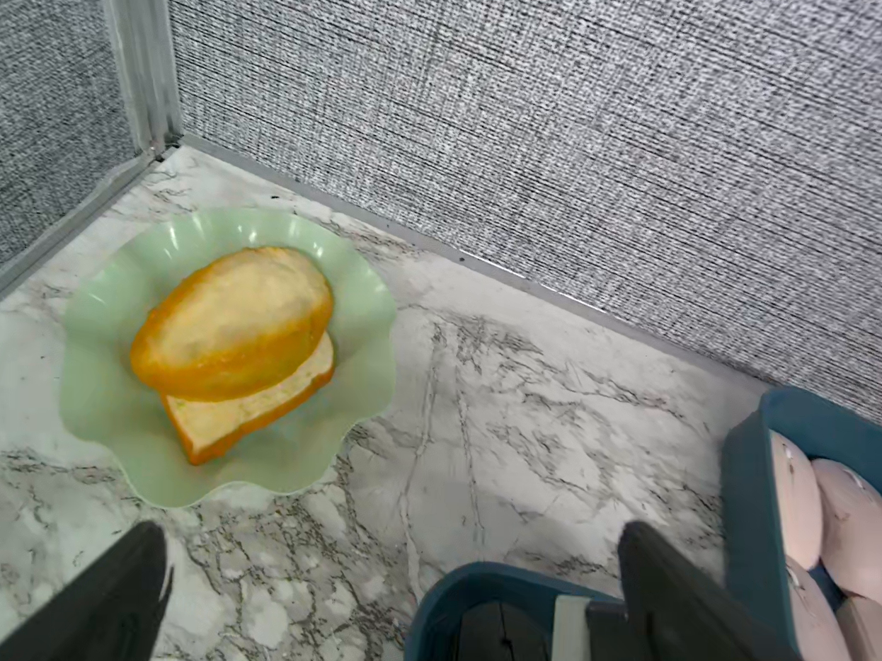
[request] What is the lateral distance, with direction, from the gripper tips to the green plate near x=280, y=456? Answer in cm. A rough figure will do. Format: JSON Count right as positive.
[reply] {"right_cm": -7}
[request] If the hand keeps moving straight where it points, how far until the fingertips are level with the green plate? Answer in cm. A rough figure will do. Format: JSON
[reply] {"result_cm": 17}
